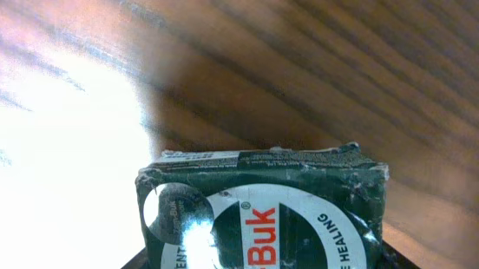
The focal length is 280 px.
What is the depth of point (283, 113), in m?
0.093
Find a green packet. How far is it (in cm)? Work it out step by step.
Location: (261, 218)
Endpoints: (143, 233), (381, 226)
Size in pixels = √((381 - 143)² + (233 - 226)²) = 238 px
Real size ≈ 5.5 cm
Depth = focal length · real size / size in pixels = 280 · 5.5 / 238 = 6.5 cm
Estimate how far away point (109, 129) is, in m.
0.083
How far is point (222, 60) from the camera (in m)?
0.083
